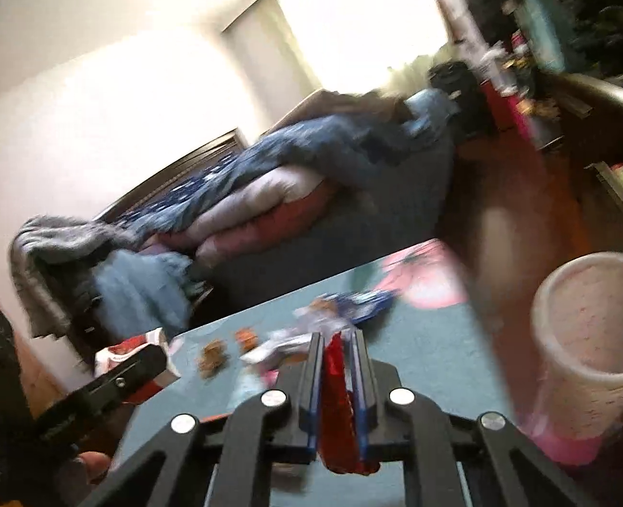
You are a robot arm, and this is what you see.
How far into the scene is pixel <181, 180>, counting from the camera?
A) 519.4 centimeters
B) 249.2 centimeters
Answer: B
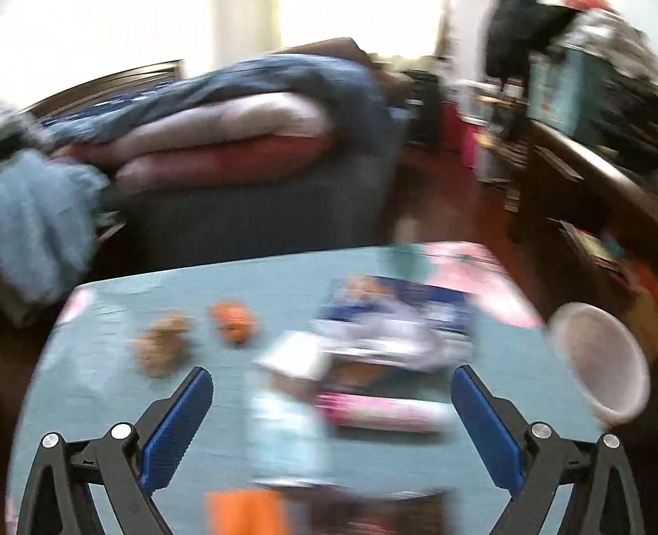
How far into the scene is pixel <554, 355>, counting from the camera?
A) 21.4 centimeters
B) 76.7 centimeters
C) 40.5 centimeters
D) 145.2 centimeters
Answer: A
